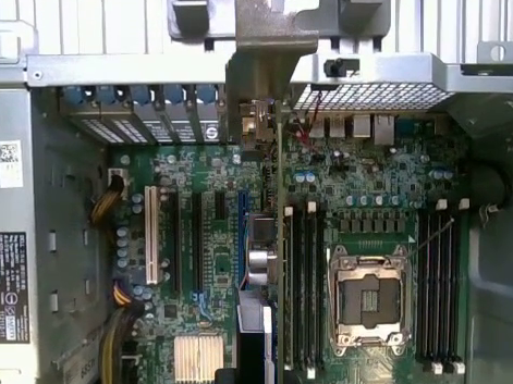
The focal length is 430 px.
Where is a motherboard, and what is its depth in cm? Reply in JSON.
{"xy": [359, 237], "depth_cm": 38.8}
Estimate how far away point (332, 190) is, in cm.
38.5
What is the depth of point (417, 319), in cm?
39.2
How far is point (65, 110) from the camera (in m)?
0.275
